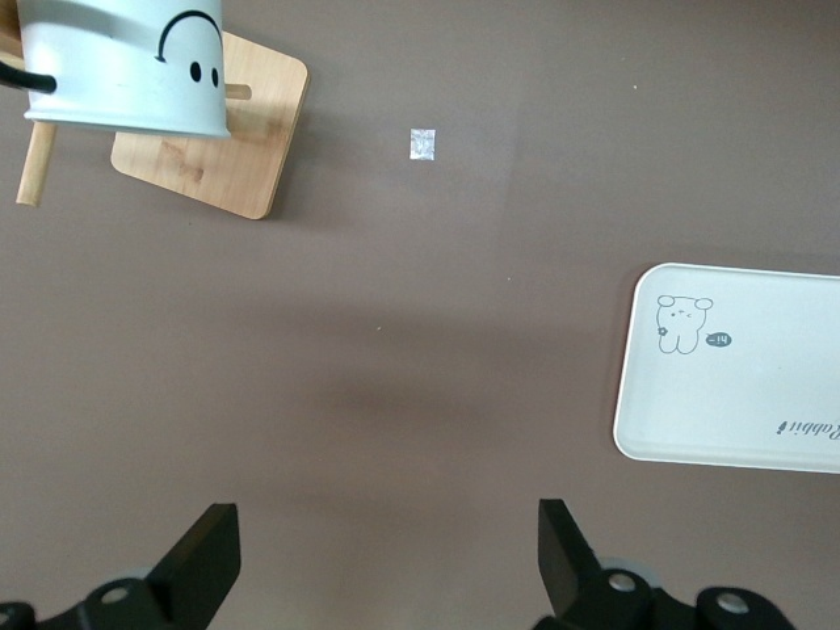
[request] How much up-down offset separates the white smiley cup from the TCP's approach line in the tool frame? (Unit: cm) Spell it out.
[reply] Up: seventeen centimetres.
[request] Relative to the gripper, is the white smiley cup on the left?
[reply] Yep.
[request] What's the approach distance from the fingertips to the white smiley cup? (Unit: cm) Spell it out.
[reply] Eight centimetres.
